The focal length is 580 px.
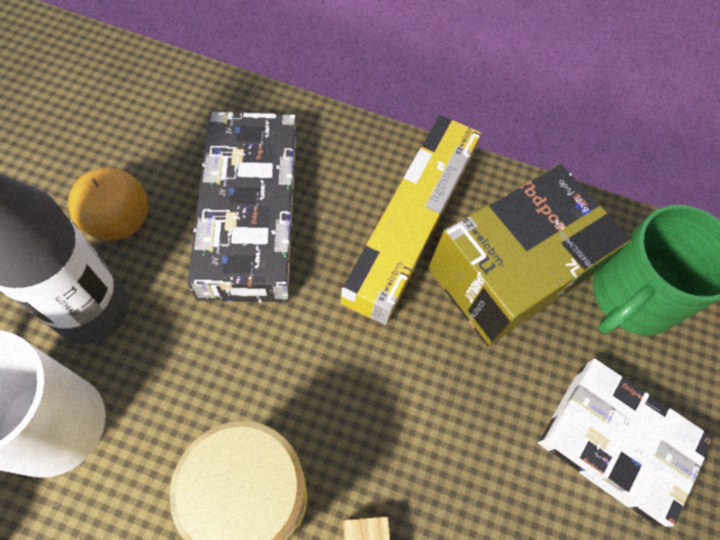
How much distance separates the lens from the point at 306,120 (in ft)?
1.85

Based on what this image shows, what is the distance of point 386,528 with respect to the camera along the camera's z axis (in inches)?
15.45

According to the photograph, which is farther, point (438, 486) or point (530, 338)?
point (530, 338)

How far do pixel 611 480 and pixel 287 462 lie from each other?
0.795 feet

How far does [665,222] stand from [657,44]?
1.60m

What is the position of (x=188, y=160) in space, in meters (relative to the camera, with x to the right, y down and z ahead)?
(-0.158, -0.101, 0.536)

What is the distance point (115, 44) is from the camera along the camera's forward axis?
23.10 inches

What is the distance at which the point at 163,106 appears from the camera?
55.9cm

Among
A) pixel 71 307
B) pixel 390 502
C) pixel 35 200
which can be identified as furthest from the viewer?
pixel 390 502

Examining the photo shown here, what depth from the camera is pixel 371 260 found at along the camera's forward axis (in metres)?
0.47

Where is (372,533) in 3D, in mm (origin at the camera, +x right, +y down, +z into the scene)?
(9, 177, 390)

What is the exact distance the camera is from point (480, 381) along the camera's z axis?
18.43 inches

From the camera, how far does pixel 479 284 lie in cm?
43.5

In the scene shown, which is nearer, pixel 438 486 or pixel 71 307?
pixel 71 307

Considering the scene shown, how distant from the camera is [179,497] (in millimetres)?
317

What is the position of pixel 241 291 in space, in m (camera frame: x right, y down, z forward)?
(-0.095, 0.017, 0.462)

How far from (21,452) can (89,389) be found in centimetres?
7.8

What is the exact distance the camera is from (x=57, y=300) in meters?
0.38

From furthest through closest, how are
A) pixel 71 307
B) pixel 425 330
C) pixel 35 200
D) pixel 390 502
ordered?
pixel 425 330 > pixel 390 502 > pixel 71 307 > pixel 35 200

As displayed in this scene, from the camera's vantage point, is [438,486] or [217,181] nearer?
[438,486]

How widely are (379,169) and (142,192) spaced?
211mm

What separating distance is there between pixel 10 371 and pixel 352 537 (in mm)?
263

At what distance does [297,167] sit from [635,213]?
31.9cm
